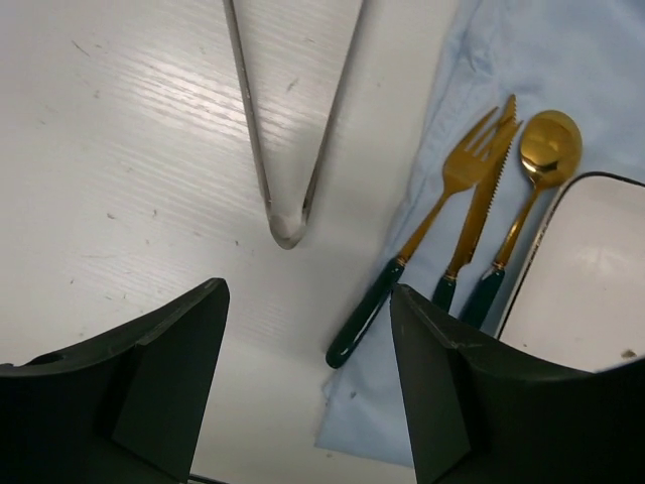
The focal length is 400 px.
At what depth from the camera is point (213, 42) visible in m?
0.217

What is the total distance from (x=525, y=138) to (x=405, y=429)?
208 mm

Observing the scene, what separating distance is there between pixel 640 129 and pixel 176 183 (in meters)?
0.284

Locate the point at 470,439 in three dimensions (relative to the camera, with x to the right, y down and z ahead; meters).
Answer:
(0.026, 0.034, 0.069)

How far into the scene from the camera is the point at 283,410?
0.892 ft

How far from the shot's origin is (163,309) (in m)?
0.111

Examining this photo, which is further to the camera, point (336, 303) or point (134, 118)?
point (336, 303)

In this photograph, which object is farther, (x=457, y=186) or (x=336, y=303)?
(x=336, y=303)

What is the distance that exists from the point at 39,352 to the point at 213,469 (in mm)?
140

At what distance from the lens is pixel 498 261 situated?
24.9 cm

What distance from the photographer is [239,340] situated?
0.258 metres

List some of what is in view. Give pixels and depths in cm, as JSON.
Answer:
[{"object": "gold fork", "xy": [466, 168], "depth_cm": 23.2}]

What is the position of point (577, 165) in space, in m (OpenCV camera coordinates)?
(0.157, -0.049, 0.241)

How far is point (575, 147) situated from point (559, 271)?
7.7 cm

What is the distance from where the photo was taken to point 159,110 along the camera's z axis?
0.223 meters

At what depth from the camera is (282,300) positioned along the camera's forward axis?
254 mm

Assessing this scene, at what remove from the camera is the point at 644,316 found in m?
0.259
